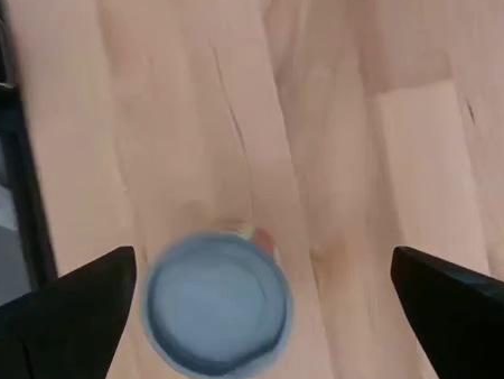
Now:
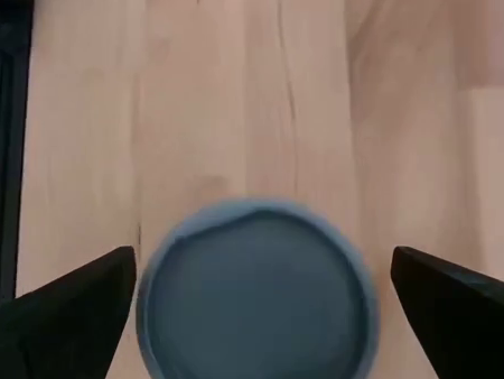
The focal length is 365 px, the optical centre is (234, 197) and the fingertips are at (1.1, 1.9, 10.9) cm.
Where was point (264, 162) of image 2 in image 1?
[226, 183]
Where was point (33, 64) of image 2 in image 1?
[32, 131]
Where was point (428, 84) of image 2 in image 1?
[343, 97]
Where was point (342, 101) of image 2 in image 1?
[278, 124]
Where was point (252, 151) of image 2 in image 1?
[215, 177]
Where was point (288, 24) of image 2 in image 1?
[225, 69]
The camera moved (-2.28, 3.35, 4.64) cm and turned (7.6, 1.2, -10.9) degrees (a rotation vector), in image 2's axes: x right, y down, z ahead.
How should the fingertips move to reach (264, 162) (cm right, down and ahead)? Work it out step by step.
Same point in image 1: (226, 183)
Lens distortion: small
With the camera's turn undone = (226, 183) rotated by (-7.6, -1.2, 10.9) degrees = (217, 229)
Disparity in y = 229 − 162 = 67 px
Pixels from centre = 229 − 197 = 32 px
Depth = (focal length × move down − pixels from centre × move ahead) / disparity = (365 × 3.35 − 32 × 4.64) / 67 = (1222.75 − 148.48) / 67 = 1074.27 / 67 = 16.0 cm
Right of the camera = (x − centre x) × depth / focal length = (264 − 234) × 16.0 / 365 = 1.3 cm
Down from the camera = (y − centre y) × depth / focal length = (162 − 197) × 16.0 / 365 = -1.5 cm
Offset = (right, down, depth) − fingertips = (1.3, -1.5, 16.0) − (1.1, 1.9, 10.9) = (0.2, -3.4, 5.1) cm
If I closed now, would that point be between the fingertips? no
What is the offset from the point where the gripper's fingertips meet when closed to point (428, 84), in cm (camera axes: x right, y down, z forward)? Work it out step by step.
Same point in image 1: (343, 97)
Lens distortion: small
With the camera's turn undone = (343, 97) rotated by (-7.6, -1.2, 10.9) degrees = (344, 168)
Disparity in x = 344 − 428 = -84 px
Pixels from centre = 344 − 234 = 110 px
Depth = (focal length × move right − pixels from centre × move ahead) / disparity = (365 × (-2.28) − 110 × 4.64) / (-84) = (-832.2 − 510.4) / (-84) = -1342.6 / (-84) = 16.0 cm
Right of the camera = (x − centre x) × depth / focal length = (428 − 234) × 16.0 / 365 = 8.5 cm
Down from the camera = (y − centre y) × depth / focal length = (84 − 197) × 16.0 / 365 = -5.0 cm
Offset = (right, down, depth) − fingertips = (8.5, -5.0, 16.0) − (1.1, 1.9, 10.9) = (7.4, -6.9, 5.1) cm
If I closed now, would that point be between the fingertips? no
